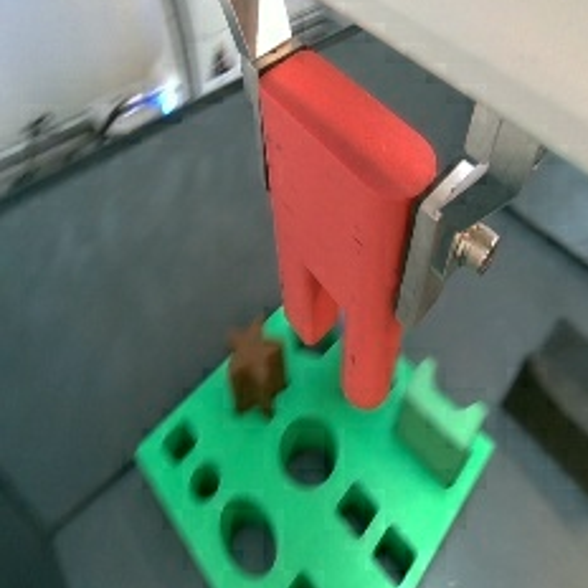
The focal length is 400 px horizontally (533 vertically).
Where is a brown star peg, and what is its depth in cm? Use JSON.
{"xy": [257, 368], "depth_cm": 33.6}
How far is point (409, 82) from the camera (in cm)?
55.5
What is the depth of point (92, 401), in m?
0.372
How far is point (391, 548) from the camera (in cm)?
34.4
